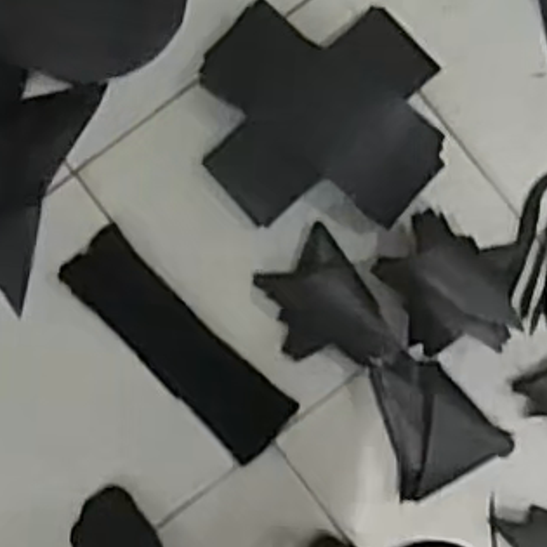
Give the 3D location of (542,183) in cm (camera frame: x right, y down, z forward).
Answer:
(31.5, -11.0, 121.2)

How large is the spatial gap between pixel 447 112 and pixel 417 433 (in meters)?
0.376

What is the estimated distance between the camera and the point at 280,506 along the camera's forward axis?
117.9cm

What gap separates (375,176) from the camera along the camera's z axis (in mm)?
1167

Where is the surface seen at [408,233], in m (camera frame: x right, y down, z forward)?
(0.155, -0.049, 1.172)

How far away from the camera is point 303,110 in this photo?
117.1 centimetres

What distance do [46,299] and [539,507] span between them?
2.030 ft

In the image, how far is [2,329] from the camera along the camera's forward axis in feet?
3.812

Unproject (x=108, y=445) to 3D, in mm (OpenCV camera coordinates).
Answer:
(-197, 204, 1171)

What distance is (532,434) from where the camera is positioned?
47.52 inches

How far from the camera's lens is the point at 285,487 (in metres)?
1.181

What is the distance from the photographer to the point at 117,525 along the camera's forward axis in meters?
1.164

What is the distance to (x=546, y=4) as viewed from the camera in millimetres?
1221

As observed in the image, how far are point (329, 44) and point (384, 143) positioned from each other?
13.8 centimetres

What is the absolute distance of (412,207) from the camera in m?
1.174

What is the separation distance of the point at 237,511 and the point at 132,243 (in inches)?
13.21

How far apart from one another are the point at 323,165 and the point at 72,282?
334 mm

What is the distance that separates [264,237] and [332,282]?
95 mm
